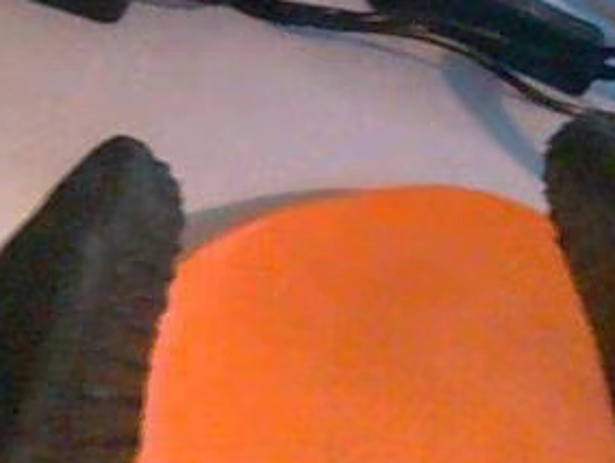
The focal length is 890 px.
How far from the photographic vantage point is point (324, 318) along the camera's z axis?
23.3cm

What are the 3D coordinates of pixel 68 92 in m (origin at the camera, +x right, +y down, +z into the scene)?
(-0.082, -0.048, 0.297)

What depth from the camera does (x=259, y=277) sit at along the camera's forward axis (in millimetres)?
232

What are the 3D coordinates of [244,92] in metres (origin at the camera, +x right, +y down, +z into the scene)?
(-0.026, -0.056, 0.350)

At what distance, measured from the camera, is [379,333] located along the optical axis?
23.8 cm

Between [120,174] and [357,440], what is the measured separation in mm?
132

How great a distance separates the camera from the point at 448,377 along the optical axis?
23.8 cm

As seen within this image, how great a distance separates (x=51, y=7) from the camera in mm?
342

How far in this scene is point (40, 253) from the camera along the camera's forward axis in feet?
0.254

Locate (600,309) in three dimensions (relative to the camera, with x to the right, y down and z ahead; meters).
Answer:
(0.030, 0.008, 0.093)

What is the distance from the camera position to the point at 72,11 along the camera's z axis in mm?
344

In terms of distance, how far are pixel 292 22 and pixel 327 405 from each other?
0.813 ft

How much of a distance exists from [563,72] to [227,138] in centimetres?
25.7

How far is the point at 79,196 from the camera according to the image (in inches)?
3.44

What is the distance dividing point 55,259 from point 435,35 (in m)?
0.429

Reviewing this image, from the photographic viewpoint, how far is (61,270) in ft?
0.243
